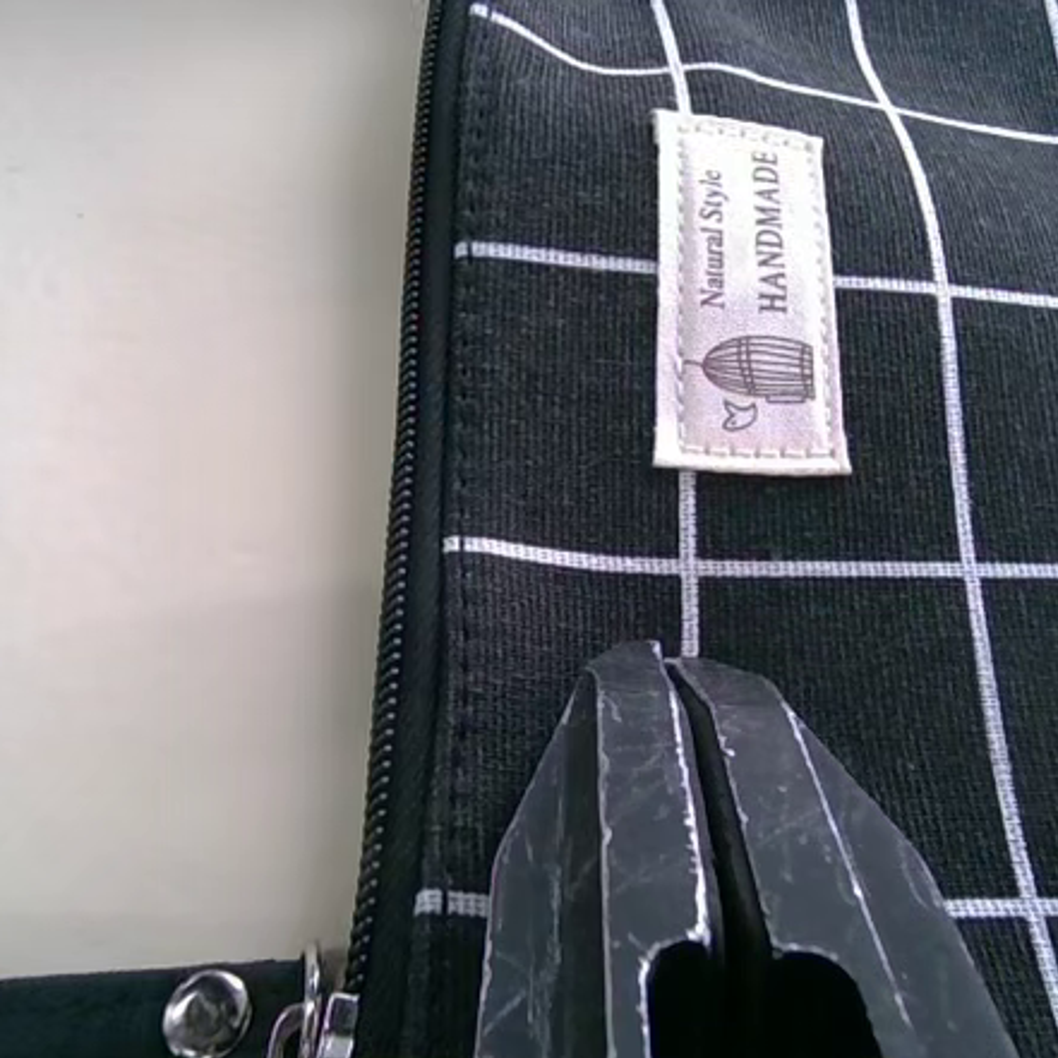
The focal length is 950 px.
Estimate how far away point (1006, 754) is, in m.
0.106
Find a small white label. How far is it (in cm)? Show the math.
Pixel: (744, 291)
Opposite edges: (659, 293), (834, 294)
Span in pixels = √((834 - 659)² + (294 - 293)²) = 175 px
Actual span ≈ 2.4 cm
Distance from the camera = focal length × actual span / span in pixels = 950 × 2.4 / 175 = 13.0 cm
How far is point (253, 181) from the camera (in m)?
0.128
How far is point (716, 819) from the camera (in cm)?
6.7
